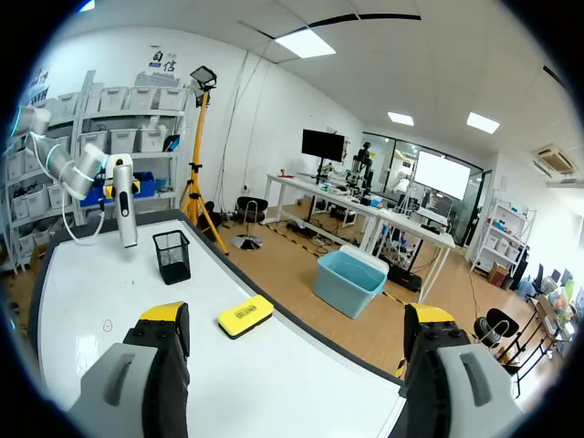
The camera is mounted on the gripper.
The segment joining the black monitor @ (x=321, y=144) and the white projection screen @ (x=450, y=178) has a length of 64.8 inches.
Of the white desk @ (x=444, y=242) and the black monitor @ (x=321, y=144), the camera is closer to the white desk.
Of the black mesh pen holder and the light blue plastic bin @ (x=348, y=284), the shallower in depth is the black mesh pen holder.
